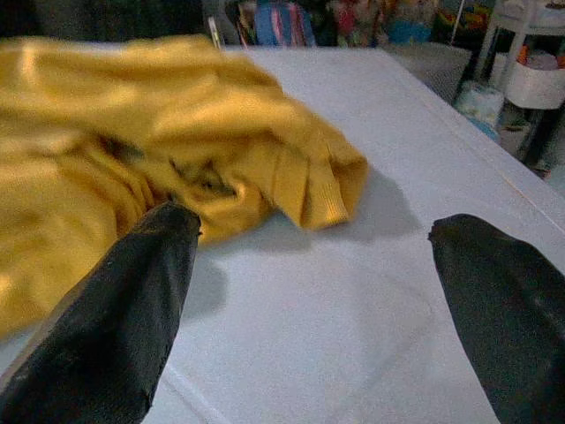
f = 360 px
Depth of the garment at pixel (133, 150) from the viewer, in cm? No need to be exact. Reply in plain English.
From the lens, the garment at pixel (133, 150) is about 19 cm away.
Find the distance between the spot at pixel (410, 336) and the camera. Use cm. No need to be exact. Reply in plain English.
From the viewpoint of this photo, the spot at pixel (410, 336) is 16 cm away.
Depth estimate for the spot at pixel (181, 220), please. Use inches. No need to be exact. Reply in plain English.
The depth of the spot at pixel (181, 220) is 3 in.
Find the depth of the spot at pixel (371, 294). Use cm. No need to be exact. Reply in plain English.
The spot at pixel (371, 294) lies at roughly 19 cm from the camera.
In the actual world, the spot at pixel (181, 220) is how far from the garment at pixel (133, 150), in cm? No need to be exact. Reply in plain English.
The distance from the spot at pixel (181, 220) to the garment at pixel (133, 150) is 12 cm.
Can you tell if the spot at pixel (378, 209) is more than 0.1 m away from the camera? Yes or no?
yes
